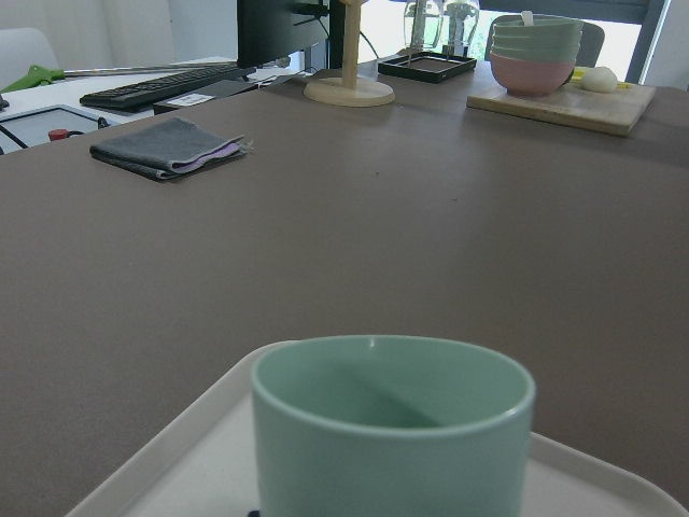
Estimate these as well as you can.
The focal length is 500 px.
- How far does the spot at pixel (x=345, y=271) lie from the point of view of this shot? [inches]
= 14.5
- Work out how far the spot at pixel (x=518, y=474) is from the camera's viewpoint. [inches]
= 7.0
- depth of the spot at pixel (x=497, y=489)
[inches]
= 6.1
